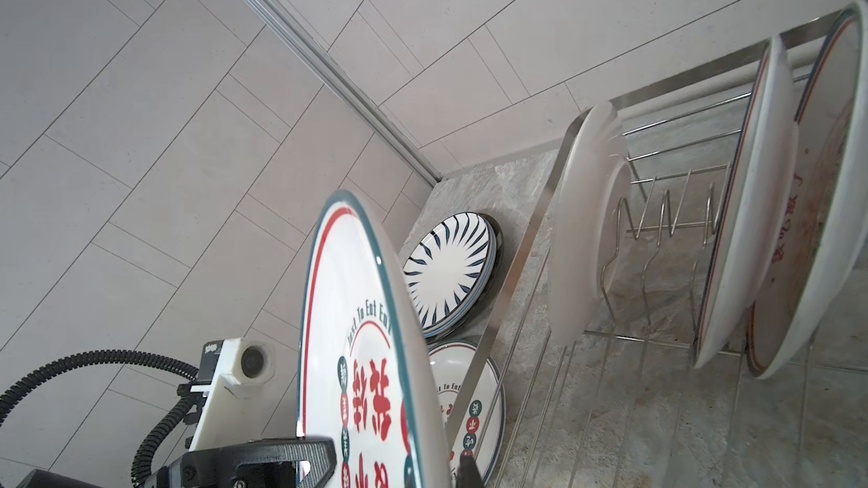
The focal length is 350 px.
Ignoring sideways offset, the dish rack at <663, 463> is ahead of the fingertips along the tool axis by 11.2 centimeters.
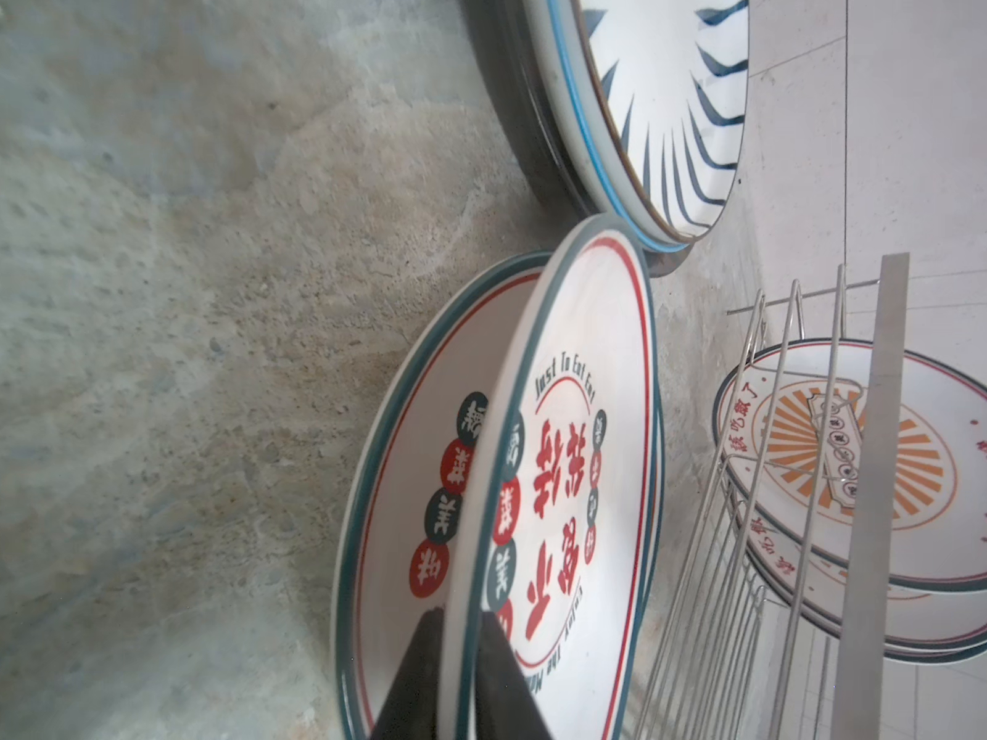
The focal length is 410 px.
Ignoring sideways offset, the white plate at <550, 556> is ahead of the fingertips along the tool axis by 4.9 centimeters.
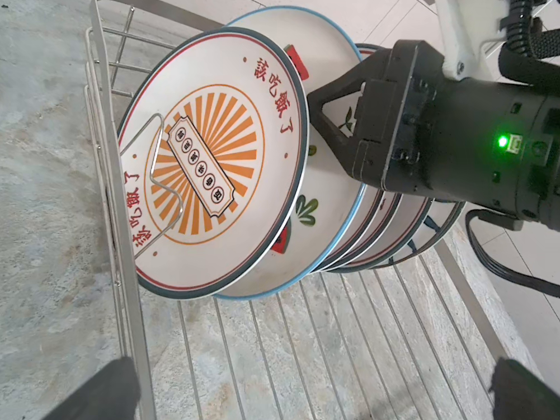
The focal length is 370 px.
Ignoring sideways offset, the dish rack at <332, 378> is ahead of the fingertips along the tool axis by 16.7 centimeters.
